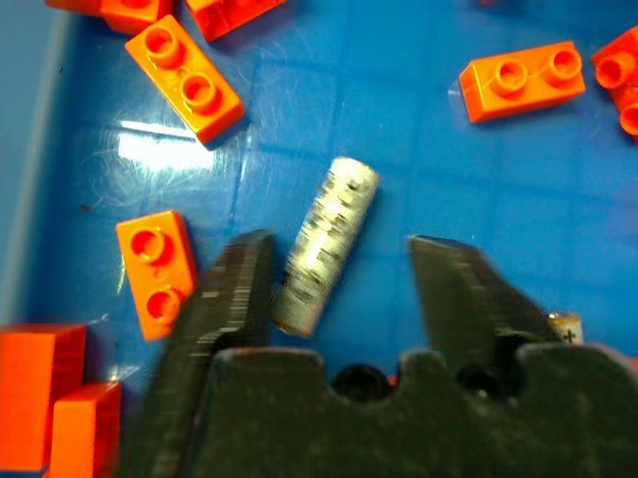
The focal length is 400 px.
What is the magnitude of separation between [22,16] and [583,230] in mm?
178

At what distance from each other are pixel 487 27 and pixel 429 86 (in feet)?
0.097

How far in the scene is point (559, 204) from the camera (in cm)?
12.5

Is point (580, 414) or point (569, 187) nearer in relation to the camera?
point (580, 414)

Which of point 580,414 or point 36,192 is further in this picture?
point 36,192

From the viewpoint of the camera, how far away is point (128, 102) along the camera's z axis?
11.4 cm

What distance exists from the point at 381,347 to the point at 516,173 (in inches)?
2.75

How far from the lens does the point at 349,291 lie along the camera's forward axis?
0.115 m

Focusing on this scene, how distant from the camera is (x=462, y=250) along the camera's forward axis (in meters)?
0.097

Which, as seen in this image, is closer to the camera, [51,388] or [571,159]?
[51,388]

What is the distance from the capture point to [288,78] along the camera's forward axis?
0.121 metres

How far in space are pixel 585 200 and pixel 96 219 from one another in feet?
0.493

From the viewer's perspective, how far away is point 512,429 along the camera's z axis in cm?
5.1

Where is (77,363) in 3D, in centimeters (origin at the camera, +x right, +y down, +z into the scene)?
(-6.1, 3.2, 10.0)

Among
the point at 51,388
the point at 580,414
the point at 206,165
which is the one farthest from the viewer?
the point at 206,165

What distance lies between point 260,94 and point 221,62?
0.015 meters

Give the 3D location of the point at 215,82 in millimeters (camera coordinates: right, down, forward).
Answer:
(-27, -43, 107)

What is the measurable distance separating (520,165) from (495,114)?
0.063 ft

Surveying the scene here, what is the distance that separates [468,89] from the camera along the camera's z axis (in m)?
0.120

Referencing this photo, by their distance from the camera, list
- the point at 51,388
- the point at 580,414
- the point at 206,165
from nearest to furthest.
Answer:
the point at 580,414 → the point at 51,388 → the point at 206,165

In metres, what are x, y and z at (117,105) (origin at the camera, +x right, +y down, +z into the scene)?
(-0.057, -0.039, 0.114)

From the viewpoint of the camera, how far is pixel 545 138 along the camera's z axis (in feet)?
0.416

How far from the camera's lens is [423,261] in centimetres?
11.1
